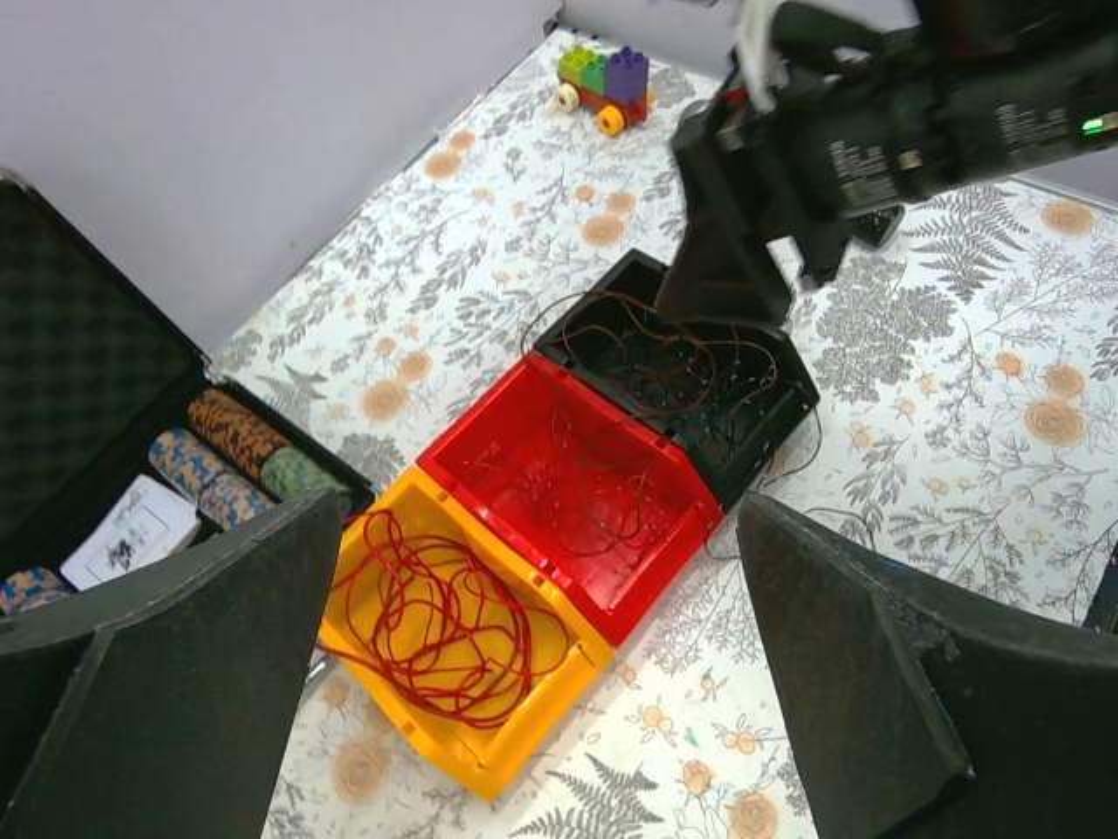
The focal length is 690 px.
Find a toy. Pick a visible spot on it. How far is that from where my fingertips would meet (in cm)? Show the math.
Where the fingertips would meet: pixel (538, 508), depth ≈ 14.9 cm
Toy: pixel (603, 83), depth ≈ 69.6 cm
Ahead = object depth - fingertip depth = 69.6 - 14.9 = 54.7 cm
Right of the fingertips ≈ 6.1 cm
Down from the fingertips ≈ -36.8 cm
Distance = sqrt(ahead^2 + right^2 + down^2) = sqrt(54.7^2 + 6.1^2 + (-36.8)^2) = 66.2 cm
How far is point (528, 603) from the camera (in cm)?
48.9
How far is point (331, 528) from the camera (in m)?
0.14
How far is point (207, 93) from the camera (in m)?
0.55
